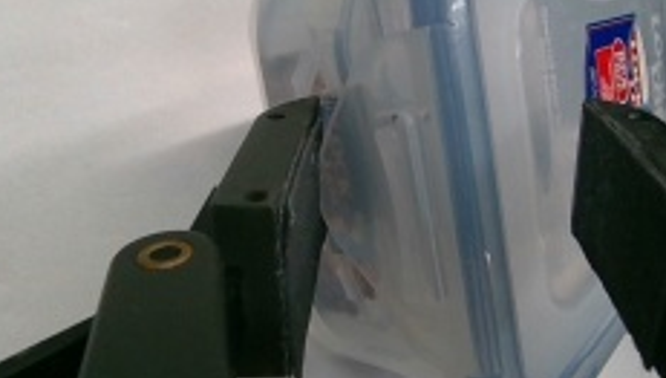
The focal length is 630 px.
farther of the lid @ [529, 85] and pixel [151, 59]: Pixel [151, 59]
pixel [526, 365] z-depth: 10.3 cm
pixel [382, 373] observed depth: 14.2 cm
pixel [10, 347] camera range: 10.8 cm
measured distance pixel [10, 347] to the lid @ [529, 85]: 9.6 cm
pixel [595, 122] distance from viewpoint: 9.1 cm
